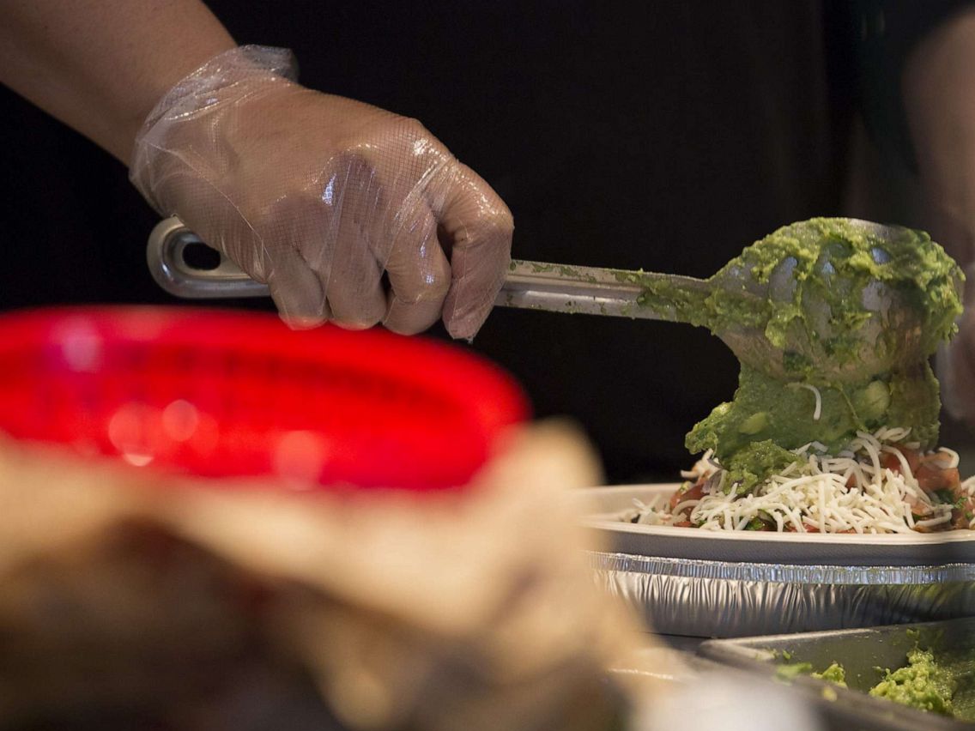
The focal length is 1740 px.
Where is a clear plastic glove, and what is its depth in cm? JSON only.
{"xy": [324, 196], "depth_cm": 75.0}
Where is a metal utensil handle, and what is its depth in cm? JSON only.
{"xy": [515, 287], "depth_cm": 62.3}
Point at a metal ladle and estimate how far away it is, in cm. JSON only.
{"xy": [625, 299], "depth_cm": 61.5}
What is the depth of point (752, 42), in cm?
70.4
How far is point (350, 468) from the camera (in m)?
0.360
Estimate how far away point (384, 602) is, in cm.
35.1
